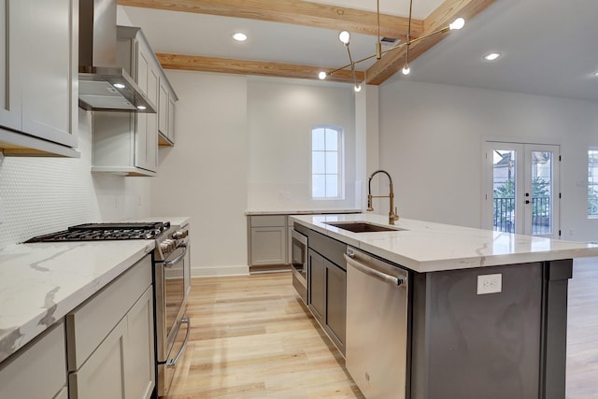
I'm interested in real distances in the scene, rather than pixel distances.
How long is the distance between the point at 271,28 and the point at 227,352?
3.15 m

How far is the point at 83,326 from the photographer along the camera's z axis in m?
0.82

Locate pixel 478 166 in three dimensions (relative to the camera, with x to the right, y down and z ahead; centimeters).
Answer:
(307, -56, 486)

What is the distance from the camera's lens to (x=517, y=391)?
1204 mm

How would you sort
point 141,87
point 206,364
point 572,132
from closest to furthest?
point 206,364 < point 141,87 < point 572,132

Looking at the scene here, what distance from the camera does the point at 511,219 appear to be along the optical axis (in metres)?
5.02

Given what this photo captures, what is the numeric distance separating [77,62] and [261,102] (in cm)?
338

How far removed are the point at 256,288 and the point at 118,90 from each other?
2512mm

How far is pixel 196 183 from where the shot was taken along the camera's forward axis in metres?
3.90

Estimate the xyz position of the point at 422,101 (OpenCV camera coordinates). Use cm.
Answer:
(201, -160, 464)

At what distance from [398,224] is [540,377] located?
1165mm

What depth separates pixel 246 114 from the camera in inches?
158

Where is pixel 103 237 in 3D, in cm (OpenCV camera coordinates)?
(-103, 20, 150)

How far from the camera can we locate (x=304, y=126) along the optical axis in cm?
469

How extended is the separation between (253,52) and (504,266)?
358 cm

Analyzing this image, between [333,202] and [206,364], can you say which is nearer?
[206,364]

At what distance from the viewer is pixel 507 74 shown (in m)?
4.23

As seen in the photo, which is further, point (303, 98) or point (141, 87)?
point (303, 98)

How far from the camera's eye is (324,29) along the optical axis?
3070 mm

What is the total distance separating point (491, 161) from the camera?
16.2 feet

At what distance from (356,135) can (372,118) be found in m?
0.40

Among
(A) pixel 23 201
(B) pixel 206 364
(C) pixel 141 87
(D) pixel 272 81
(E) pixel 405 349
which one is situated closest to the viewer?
(E) pixel 405 349

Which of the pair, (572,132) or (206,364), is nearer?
(206,364)
